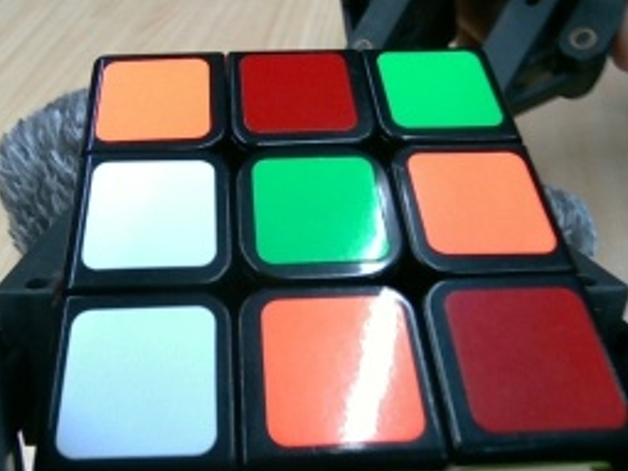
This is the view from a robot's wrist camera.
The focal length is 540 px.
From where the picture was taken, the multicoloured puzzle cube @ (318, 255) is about 7.5 centimeters away.
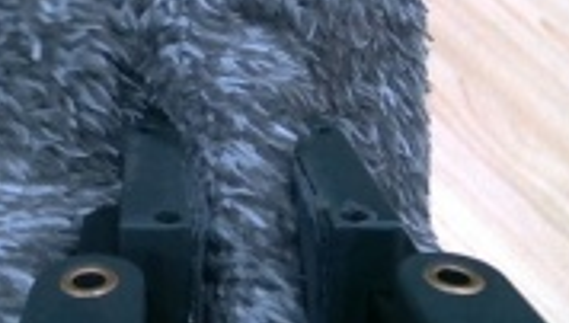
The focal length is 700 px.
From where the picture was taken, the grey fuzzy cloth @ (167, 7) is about 9.3 centimeters away.
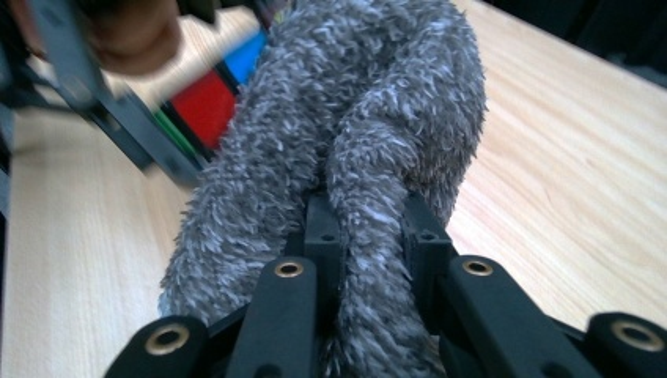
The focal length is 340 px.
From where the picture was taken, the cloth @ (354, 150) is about 8.7 centimeters away.
